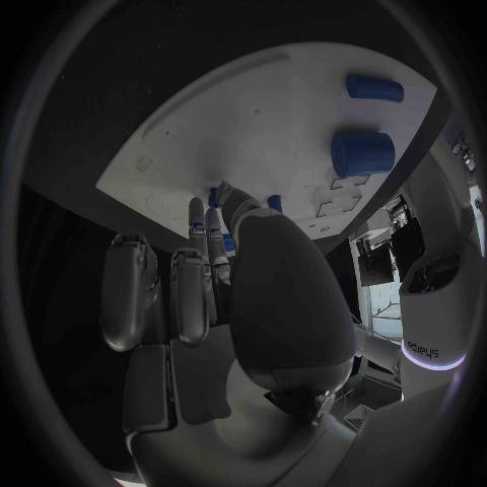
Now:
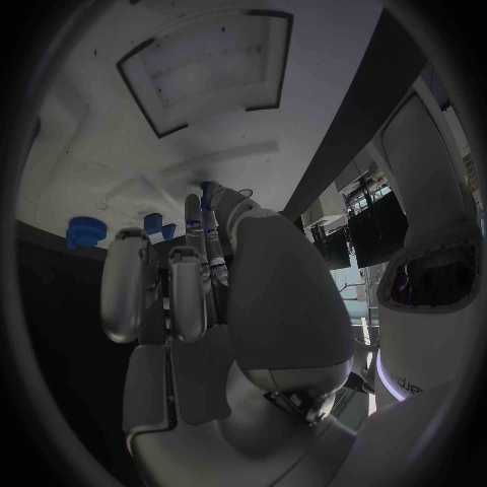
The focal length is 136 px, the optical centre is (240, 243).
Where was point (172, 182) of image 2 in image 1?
[299, 224]
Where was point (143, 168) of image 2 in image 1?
[291, 219]
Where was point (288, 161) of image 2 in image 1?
[348, 214]
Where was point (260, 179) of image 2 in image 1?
[334, 222]
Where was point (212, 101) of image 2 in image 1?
[334, 209]
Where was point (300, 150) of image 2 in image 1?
[355, 210]
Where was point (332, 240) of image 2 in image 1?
[377, 255]
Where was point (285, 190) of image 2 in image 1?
[344, 224]
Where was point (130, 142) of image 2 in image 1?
[296, 211]
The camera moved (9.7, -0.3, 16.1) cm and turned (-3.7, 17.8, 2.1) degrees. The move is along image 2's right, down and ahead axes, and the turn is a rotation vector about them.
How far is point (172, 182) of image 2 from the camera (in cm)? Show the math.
In image 1: (299, 224)
Lens distortion: too large to triangulate
Depth by eye ≈ 11.5 cm
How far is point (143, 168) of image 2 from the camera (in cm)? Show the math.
In image 1: (291, 219)
Lens distortion: too large to triangulate
Depth by eye ≈ 9.0 cm
